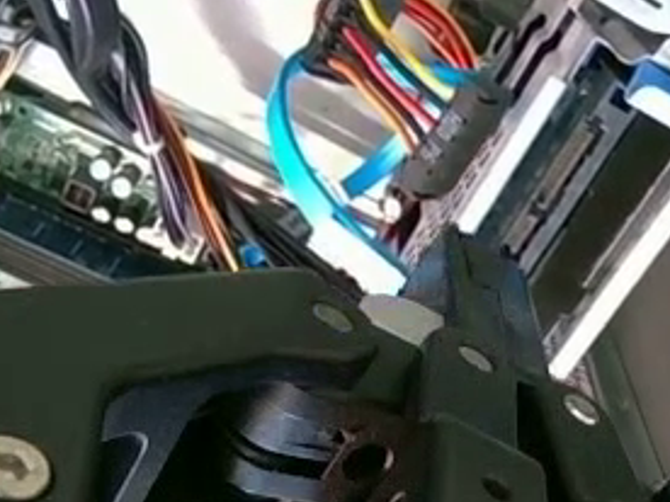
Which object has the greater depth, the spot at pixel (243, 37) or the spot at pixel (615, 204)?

spot at pixel (243, 37)

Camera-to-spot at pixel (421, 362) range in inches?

4.7

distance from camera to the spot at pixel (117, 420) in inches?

3.5

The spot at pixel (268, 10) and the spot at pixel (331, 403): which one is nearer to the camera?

spot at pixel (331, 403)

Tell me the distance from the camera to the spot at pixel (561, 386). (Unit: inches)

5.1

